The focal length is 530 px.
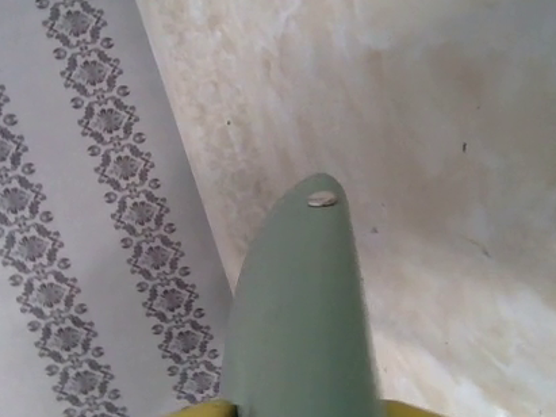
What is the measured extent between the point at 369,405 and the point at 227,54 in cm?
29.3

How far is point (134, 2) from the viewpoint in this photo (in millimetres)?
658

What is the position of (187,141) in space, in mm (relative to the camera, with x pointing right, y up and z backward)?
(-98, 73, -590)

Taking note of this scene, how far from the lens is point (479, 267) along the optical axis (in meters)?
0.16

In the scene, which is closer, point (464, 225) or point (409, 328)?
point (464, 225)

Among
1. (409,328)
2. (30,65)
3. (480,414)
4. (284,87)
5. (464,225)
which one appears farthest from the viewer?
(30,65)

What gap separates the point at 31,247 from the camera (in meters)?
0.63

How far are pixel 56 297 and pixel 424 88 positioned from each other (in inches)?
23.21

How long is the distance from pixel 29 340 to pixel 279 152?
48.0cm

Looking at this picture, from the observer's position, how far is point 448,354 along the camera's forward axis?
19.5 centimetres

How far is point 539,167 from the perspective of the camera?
0.12 metres

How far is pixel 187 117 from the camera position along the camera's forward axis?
1.778 ft

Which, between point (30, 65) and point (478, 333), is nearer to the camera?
point (478, 333)

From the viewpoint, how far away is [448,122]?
0.498 feet

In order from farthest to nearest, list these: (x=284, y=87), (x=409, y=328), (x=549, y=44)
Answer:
(x=284, y=87) → (x=409, y=328) → (x=549, y=44)

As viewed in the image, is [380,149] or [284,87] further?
[284,87]

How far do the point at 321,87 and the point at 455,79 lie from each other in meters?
0.09

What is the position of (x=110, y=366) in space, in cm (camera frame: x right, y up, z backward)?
(-20.7, -19.5, -66.1)

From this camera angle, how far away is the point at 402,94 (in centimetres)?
16.9

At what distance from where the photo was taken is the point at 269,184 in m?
0.34

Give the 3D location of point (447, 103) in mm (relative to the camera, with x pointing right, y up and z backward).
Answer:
(48, 30, -150)

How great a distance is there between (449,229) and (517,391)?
0.180ft

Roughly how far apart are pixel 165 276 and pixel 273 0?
489 mm
